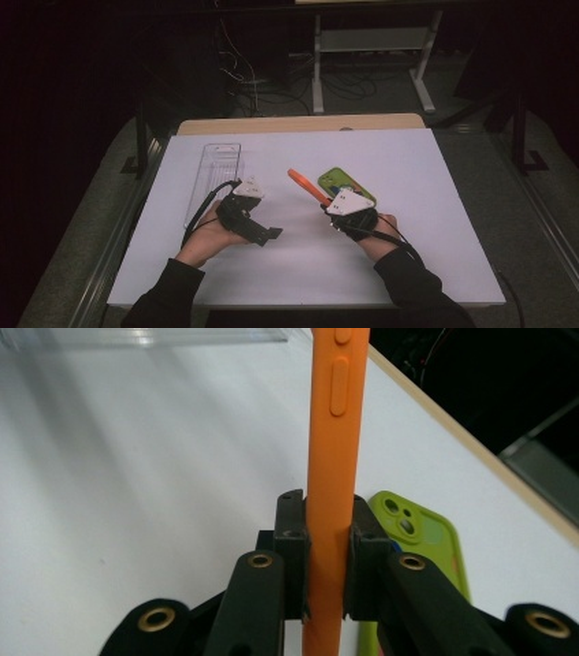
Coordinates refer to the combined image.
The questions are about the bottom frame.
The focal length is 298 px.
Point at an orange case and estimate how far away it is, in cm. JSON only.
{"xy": [335, 431], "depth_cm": 7.2}
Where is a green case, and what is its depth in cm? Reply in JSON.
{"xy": [418, 533], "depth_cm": 21.3}
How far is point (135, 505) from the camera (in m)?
0.16
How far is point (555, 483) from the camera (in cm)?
134.4
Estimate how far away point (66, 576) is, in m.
0.13
